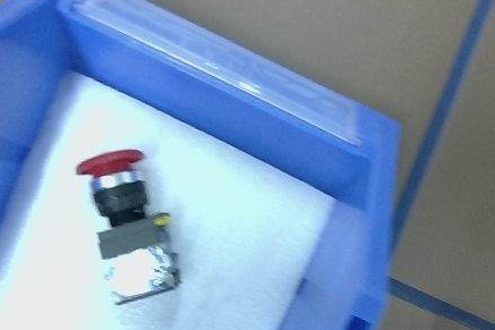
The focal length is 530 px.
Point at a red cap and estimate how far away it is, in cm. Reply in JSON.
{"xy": [110, 162], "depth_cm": 27.0}
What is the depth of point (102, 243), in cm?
27.0
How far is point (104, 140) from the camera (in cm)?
30.2
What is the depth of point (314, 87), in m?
0.288
